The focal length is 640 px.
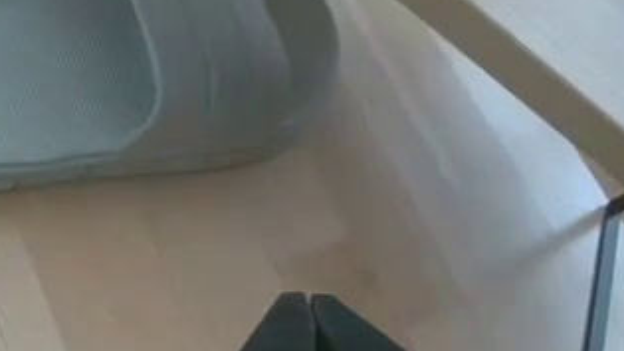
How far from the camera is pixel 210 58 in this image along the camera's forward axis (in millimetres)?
241

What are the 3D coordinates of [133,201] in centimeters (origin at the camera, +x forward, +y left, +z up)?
(25.7, 7.2, -1.0)

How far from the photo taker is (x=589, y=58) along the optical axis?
183 mm

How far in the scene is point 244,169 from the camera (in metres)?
0.294

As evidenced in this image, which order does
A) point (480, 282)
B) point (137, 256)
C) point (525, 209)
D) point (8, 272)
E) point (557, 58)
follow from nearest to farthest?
1. point (557, 58)
2. point (8, 272)
3. point (137, 256)
4. point (480, 282)
5. point (525, 209)

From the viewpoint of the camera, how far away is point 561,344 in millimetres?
338

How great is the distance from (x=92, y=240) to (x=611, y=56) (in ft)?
0.601

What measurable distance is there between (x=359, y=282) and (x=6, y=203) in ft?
0.503

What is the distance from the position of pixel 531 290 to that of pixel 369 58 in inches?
6.10

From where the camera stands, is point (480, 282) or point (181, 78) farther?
point (480, 282)

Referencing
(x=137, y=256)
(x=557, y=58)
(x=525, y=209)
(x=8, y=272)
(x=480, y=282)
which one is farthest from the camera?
(x=525, y=209)

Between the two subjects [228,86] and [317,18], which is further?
[317,18]

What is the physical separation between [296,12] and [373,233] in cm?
11.4

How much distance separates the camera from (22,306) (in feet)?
0.701

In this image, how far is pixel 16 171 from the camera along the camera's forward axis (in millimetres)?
220

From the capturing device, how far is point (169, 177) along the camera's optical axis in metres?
0.271

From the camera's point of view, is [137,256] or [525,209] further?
[525,209]

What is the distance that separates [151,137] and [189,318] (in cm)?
7.0

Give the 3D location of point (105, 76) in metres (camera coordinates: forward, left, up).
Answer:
(0.248, 0.080, 0.038)

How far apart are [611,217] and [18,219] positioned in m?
0.348

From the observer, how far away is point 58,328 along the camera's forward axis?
216mm

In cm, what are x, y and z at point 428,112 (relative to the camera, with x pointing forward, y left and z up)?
(38.0, -6.6, 3.6)

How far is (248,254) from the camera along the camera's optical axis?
0.891 ft
